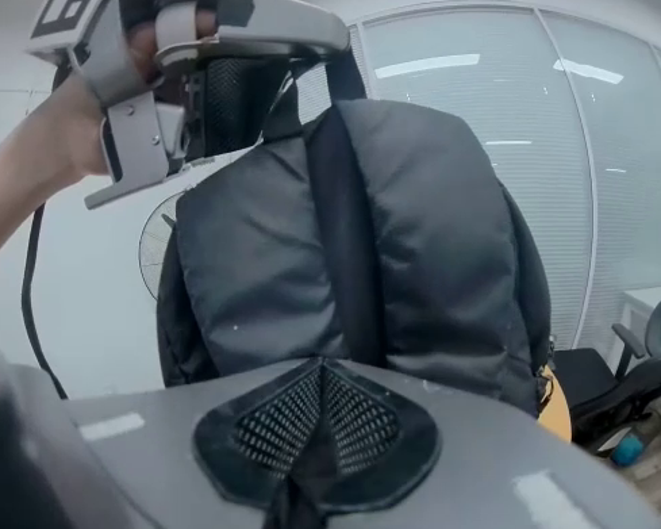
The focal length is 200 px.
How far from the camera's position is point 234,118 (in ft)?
0.356

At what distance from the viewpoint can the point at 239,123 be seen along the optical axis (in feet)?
0.376

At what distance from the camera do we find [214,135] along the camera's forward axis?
11.1 cm

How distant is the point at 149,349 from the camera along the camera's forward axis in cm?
100.0

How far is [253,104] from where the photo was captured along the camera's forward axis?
0.107m

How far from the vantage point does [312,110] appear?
1.021 metres

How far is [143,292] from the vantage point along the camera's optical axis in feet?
3.352

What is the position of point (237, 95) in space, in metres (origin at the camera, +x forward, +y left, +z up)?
(0.094, 0.056, 0.102)

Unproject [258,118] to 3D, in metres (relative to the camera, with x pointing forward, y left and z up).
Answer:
(0.119, 0.049, 0.102)

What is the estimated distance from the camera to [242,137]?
0.412 feet

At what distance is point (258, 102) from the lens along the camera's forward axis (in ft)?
0.349

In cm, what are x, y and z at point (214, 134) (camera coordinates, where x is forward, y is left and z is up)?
(11.0, 7.7, 8.7)
